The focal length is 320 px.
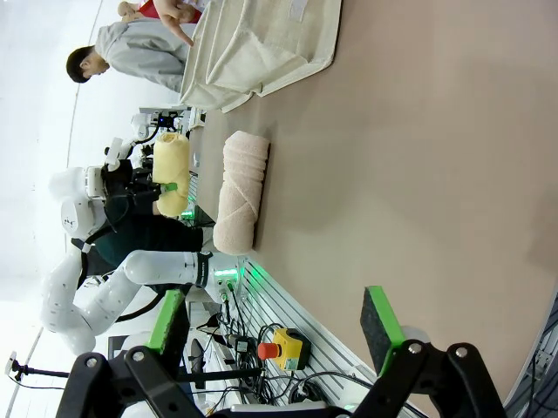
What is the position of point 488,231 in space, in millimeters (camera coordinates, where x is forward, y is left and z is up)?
(187, -146, -11)

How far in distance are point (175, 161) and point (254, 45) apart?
390 millimetres

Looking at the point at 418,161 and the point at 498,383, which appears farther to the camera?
the point at 418,161

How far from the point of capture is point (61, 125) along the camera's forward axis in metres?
4.255

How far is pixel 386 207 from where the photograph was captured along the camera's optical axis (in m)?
0.285

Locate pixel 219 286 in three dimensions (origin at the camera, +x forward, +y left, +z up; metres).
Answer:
(1.066, 0.210, -0.247)

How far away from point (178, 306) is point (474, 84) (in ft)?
0.819

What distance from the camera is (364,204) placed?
0.315 metres

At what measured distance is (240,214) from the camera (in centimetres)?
54.5

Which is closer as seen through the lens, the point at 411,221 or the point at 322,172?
the point at 411,221

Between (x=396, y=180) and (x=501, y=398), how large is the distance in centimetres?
20.7

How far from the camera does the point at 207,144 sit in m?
1.081

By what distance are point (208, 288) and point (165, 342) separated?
101.3cm

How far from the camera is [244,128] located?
2.282 ft

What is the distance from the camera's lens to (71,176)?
0.660 m

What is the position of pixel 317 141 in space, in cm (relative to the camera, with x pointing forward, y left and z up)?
(40.7, -5.0, 9.7)

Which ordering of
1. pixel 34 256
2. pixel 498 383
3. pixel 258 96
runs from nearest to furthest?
pixel 498 383 → pixel 258 96 → pixel 34 256

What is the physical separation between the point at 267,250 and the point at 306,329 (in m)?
0.255

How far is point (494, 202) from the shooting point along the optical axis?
18.4 cm

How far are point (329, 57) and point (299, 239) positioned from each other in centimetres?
24.8

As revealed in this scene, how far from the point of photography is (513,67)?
0.162 metres

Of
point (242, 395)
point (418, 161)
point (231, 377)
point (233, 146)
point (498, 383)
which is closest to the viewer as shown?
point (498, 383)

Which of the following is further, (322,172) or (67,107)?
(67,107)
